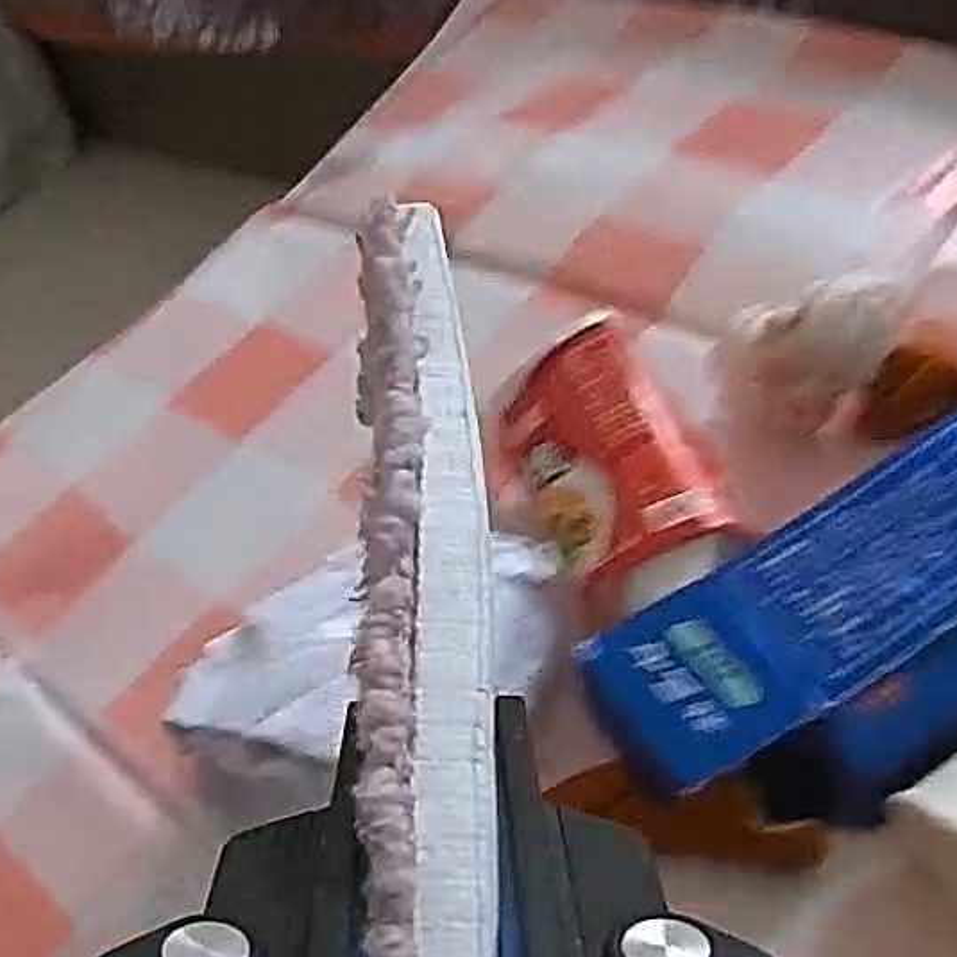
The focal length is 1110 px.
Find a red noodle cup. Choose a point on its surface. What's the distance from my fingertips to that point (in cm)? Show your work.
Where the fingertips would meet: at (452, 775), depth ≈ 12.9 cm
Red noodle cup: at (635, 514), depth ≈ 30.3 cm
Forward = object depth - fingertip depth = 30.3 - 12.9 = 17.4 cm
Right of the fingertips ≈ 5.2 cm
Down from the fingertips ≈ -2.5 cm
Distance = sqrt(forward^2 + right^2 + down^2) = sqrt(17.4^2 + 5.2^2 + (-2.5)^2) = 18.3 cm
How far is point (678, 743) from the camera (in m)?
0.251
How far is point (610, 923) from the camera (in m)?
0.080
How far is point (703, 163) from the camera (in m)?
0.468
